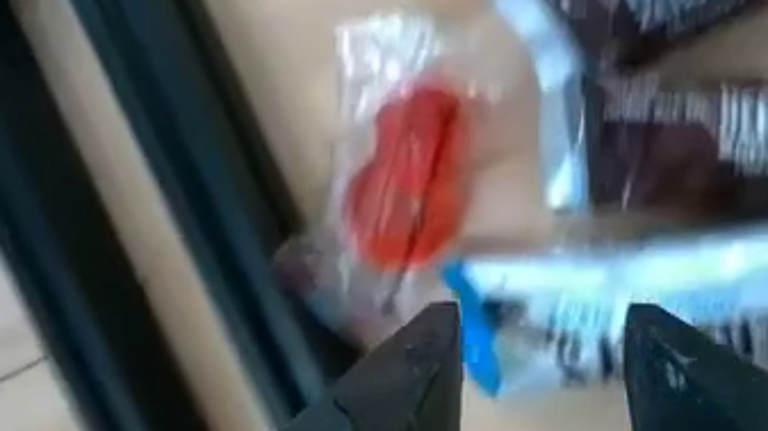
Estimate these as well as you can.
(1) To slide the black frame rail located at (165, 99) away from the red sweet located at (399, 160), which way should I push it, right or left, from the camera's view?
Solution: left
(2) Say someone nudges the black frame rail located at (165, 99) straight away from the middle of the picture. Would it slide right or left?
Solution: left
